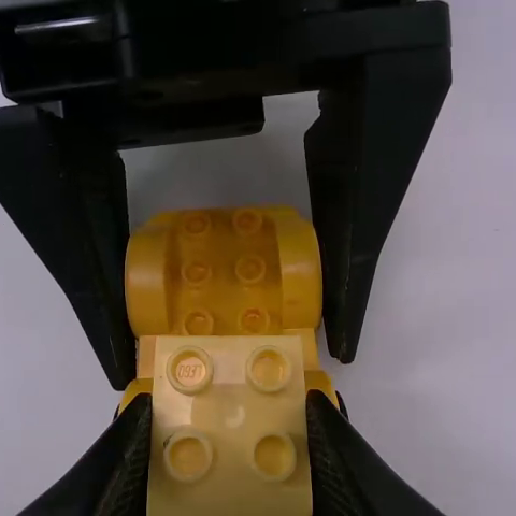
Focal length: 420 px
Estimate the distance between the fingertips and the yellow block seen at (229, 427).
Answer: about 0.010 m
